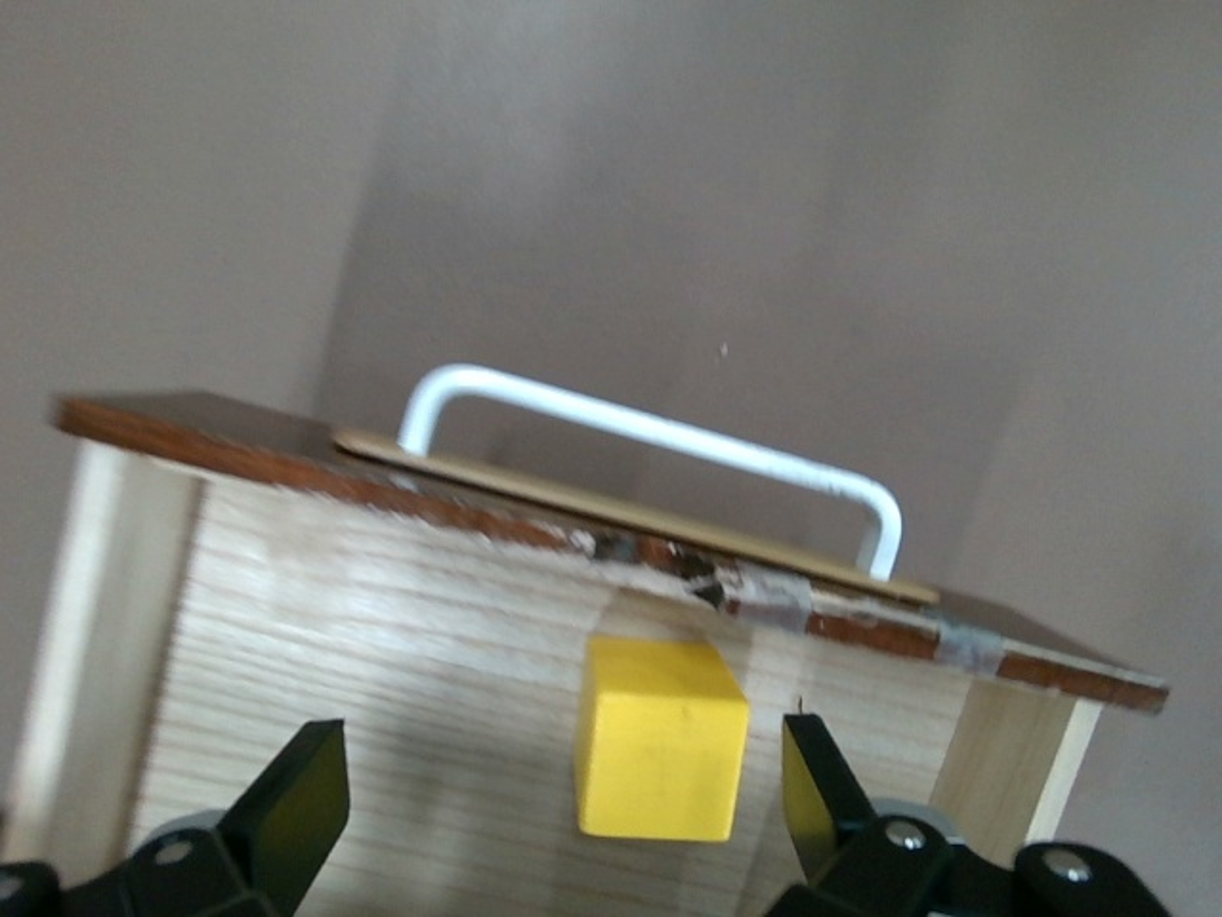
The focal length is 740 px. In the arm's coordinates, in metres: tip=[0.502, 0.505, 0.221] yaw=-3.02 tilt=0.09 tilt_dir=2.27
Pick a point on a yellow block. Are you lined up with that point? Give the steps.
Yellow block: pixel (663, 705)
Going straight down, the gripper lands at: (568, 573)
Error right in the picture ≈ 0.027 m
Error up in the picture ≈ -0.022 m
Picture right, in the arm's axes = (cos(yaw), sin(yaw)) = (cos(-3.02), sin(-3.02)) = (-0.993, -0.121)
Picture up, in the arm's axes = (-sin(yaw), cos(yaw)) = (0.121, -0.993)
Move = error right × picture right + error up × picture up = 0.027 × (-0.993, -0.121) + (-0.022) × (0.121, -0.993) = (-0.029, 0.019) m
New position = tip + move = (0.502, 0.505) + (-0.029, 0.019) = (0.473, 0.524) m
Distance to move = √((-0.029)² + 0.019²) = 0.035 m
Lined up (within 0.02 m)? 0.035 ≥ 0.02, so no
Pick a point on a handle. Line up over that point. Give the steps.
Handle: pixel (455, 381)
Going straight down, the gripper lands at: (568, 573)
Error right in the picture ≈ -0.033 m
Error up in the picture ≈ 0.071 m
Picture right, in the arm's axes = (cos(yaw), sin(yaw)) = (cos(-3.02), sin(-3.02)) = (-0.993, -0.121)
Picture up, in the arm's axes = (-sin(yaw), cos(yaw)) = (0.121, -0.993)
Move = error right × picture right + error up × picture up = -0.033 × (-0.993, -0.121) + 0.071 × (0.121, -0.993) = (0.041, -0.067) m
New position = tip + move = (0.502, 0.505) + (0.041, -0.067) = (0.543, 0.438) m
Distance to move = √(0.041² + (-0.067)²) = 0.079 m
Lined up before the move (within 0.02 m)? 0.079 ≥ 0.02, so no
